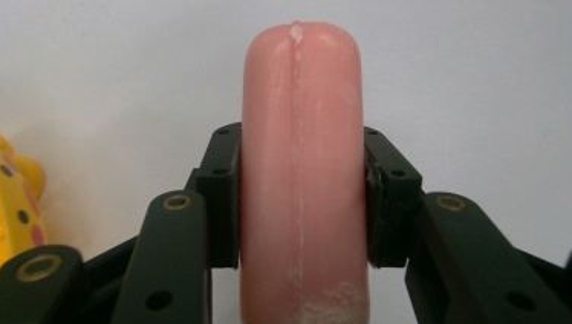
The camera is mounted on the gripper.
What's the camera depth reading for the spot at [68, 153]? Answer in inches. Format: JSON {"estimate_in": 7.0}
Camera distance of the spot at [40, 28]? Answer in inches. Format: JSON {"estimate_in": 7.8}
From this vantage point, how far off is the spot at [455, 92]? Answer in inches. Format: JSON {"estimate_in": 8.0}
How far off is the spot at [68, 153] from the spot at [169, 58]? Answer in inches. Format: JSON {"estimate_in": 3.1}
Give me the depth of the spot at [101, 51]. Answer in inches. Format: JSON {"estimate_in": 7.7}
